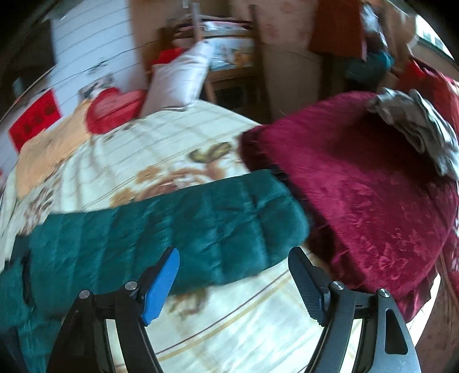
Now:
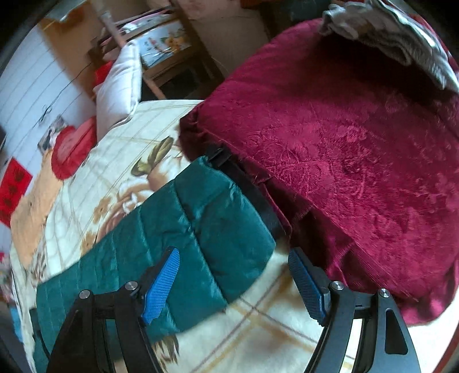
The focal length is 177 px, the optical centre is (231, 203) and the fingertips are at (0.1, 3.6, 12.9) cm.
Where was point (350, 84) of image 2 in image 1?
[374, 156]
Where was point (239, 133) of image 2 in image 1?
[290, 163]
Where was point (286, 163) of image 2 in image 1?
[318, 194]
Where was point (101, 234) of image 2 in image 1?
[143, 195]
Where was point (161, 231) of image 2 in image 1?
[227, 208]
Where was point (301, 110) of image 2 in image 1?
[335, 164]
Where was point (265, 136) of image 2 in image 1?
[308, 172]
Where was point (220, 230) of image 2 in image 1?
[276, 217]
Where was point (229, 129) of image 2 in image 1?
[283, 157]
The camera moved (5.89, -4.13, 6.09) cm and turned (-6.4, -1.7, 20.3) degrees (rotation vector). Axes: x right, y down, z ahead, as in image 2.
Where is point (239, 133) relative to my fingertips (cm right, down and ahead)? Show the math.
Match in image 1: (290, 163)
Lens distortion: too large to triangulate
Estimated depth ≈ 18.7 cm
Right of the camera ≈ 1.0 cm
Down from the camera ≈ -7.9 cm
From the fingertips = (right, down, depth) - fingertips = (1.0, -7.9, 18.7) - (0.1, 3.6, 12.9) = (0.9, -11.5, 5.8) cm
Is that point where the fingertips would close? no
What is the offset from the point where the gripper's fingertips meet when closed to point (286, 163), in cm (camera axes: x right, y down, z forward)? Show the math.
Match in image 1: (318, 194)
Lens distortion: too large to triangulate
Estimated depth ≈ 14.6 cm
Right of the camera ≈ 4.8 cm
Down from the camera ≈ -3.4 cm
From the fingertips = (right, down, depth) - fingertips = (4.8, -3.4, 14.6) - (0.1, 3.6, 12.9) = (4.7, -7.0, 1.7) cm
Is that point where the fingertips would close? no
